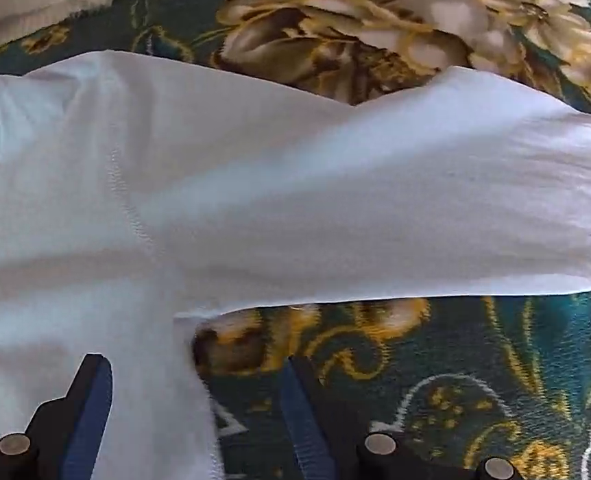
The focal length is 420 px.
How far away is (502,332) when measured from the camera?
0.504ft

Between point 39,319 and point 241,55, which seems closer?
point 39,319

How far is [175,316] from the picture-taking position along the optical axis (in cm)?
15.0

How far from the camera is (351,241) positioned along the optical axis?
166mm

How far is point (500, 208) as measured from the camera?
0.171 meters

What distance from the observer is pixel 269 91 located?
194mm

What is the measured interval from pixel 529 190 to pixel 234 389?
15.6 cm

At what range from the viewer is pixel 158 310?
0.151m

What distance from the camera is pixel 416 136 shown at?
0.175m

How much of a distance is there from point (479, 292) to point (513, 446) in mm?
64

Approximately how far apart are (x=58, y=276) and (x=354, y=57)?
0.179 m

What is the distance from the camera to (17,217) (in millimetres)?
168

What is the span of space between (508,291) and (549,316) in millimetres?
24

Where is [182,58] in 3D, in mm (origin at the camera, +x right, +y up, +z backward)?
(-58, 100, -210)

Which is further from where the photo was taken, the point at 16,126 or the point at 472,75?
the point at 16,126

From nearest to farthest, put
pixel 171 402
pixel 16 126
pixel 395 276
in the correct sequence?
pixel 171 402, pixel 395 276, pixel 16 126

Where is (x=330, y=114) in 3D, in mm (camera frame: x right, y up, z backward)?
(17, 56, -185)

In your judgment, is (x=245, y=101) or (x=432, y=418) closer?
(x=432, y=418)

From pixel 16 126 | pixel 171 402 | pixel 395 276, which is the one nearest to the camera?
pixel 171 402

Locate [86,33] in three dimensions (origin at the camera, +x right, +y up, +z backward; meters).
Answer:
(-0.128, 0.138, -0.225)

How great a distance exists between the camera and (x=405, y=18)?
21.7 cm

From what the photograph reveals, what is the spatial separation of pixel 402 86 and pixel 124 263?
15.6 centimetres

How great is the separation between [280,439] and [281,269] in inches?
2.53
